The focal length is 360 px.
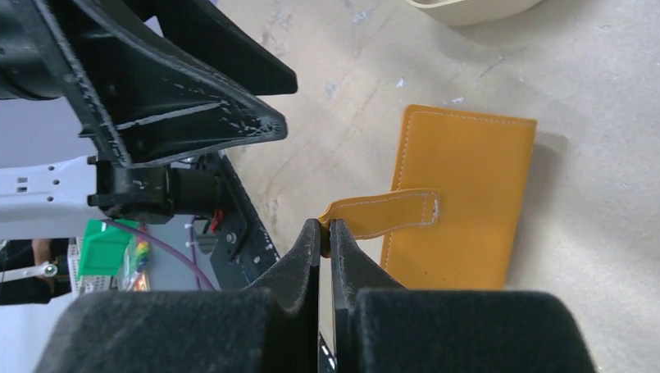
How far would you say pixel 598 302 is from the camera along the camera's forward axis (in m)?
0.182

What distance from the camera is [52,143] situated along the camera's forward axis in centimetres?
61.6

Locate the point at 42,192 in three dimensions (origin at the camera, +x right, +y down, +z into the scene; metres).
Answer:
(-0.301, 0.006, 0.368)

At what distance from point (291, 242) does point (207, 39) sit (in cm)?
23.0

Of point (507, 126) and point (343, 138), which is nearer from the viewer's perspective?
point (507, 126)

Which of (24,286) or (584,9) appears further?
(24,286)

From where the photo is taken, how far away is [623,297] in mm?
175

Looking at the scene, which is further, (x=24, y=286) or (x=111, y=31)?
(x=24, y=286)

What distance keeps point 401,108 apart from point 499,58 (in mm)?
80

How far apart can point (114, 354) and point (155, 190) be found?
41.7 centimetres

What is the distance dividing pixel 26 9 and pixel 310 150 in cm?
25.4

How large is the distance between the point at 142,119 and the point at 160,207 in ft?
0.906

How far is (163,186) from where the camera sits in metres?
0.418

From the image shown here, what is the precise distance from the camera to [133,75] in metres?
0.160

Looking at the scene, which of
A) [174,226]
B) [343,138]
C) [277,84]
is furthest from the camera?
[174,226]

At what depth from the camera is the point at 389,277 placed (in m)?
0.085

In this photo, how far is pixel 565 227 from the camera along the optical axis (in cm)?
19.6

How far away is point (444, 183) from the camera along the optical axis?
0.204 meters

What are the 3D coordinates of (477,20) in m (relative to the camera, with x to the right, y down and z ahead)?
(0.094, -0.106, 0.226)

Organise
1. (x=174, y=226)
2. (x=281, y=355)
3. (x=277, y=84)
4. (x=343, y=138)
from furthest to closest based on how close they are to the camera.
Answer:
(x=174, y=226) → (x=343, y=138) → (x=277, y=84) → (x=281, y=355)

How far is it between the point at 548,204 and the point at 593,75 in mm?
73

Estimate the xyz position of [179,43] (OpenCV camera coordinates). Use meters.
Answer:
(-0.089, -0.085, 0.209)

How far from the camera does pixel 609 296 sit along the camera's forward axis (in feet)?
0.589
